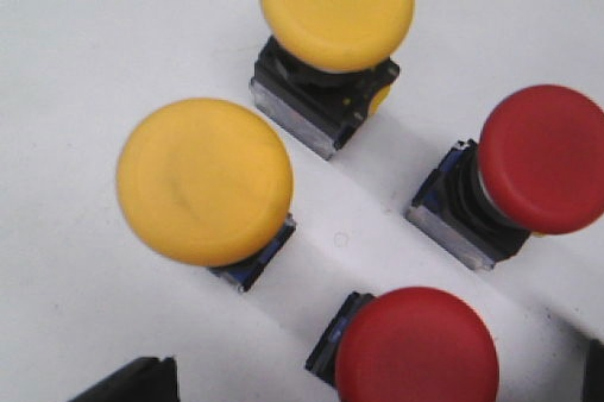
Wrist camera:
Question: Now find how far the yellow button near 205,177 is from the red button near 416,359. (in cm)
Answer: 6.3 cm.

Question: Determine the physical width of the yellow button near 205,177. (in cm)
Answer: 3.7 cm.

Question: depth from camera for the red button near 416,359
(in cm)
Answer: 13.3 cm.

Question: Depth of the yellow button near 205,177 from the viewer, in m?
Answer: 0.130 m.

